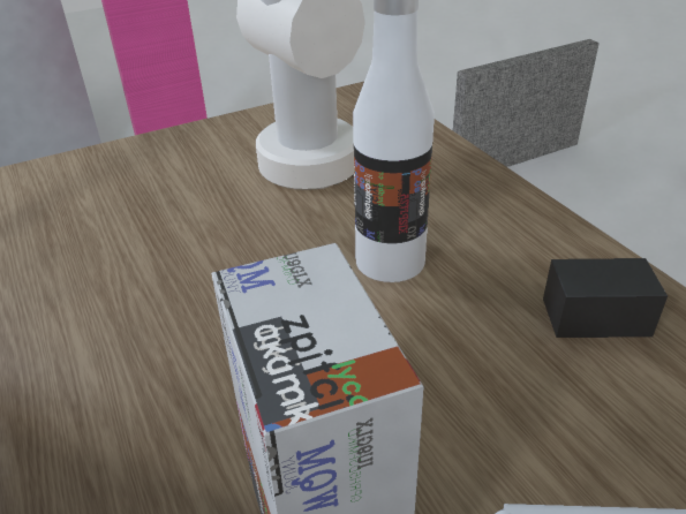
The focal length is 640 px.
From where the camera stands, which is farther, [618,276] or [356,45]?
[356,45]

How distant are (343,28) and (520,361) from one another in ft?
1.084

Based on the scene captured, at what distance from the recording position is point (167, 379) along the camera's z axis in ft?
1.508

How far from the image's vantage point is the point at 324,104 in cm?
62.7

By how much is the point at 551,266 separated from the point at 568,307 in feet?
0.131

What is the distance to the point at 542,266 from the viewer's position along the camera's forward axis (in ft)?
1.798

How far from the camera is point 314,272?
11.19 inches

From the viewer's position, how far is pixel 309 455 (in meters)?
0.232

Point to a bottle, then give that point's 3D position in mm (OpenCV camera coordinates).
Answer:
(392, 141), at (35, -82, 458)

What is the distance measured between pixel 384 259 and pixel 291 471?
0.305 m

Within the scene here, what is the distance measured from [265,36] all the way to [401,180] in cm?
21.1

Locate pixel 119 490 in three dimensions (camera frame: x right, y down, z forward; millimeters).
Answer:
(-135, 141, 391)

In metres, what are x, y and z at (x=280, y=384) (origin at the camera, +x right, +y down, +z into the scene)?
(-0.023, 0.046, 0.234)

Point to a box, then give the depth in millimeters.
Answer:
(603,297), 455 millimeters

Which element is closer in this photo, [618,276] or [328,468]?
[328,468]

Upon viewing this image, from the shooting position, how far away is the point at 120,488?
0.392 meters

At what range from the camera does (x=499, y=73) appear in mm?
2210

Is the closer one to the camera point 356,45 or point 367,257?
point 367,257

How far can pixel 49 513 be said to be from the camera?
380 millimetres
